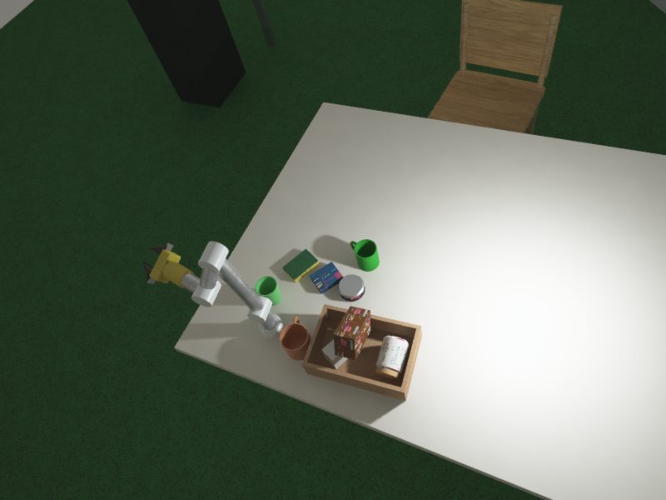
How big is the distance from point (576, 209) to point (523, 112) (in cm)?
80.5

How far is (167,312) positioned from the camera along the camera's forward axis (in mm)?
2545

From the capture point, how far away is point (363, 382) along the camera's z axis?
1352mm

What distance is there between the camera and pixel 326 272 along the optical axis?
1.622 meters

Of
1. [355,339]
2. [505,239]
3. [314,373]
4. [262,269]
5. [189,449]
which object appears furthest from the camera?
[189,449]

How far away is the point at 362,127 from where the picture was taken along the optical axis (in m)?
2.006

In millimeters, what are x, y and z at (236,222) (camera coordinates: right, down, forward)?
(-552, -154, 2800)

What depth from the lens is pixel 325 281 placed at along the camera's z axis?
160.4 cm

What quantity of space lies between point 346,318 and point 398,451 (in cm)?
87.3

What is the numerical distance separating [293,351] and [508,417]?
2.010ft

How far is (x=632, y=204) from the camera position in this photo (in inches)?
62.62

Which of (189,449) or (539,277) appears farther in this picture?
(189,449)

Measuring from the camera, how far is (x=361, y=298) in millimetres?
1576

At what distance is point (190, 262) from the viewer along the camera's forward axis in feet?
8.868

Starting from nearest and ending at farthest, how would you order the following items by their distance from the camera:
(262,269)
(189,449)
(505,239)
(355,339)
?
(355,339), (505,239), (262,269), (189,449)

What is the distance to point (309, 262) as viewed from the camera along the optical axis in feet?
5.440

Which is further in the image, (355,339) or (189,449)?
(189,449)

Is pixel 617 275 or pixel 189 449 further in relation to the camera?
pixel 189 449

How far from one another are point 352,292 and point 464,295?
34.5cm

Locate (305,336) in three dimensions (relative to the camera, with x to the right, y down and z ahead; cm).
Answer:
(-8.4, 26.9, 153.3)

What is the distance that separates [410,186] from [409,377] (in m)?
0.735

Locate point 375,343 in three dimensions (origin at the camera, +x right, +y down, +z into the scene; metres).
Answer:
(0.126, 0.282, 1.480)

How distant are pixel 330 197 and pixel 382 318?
58.0cm
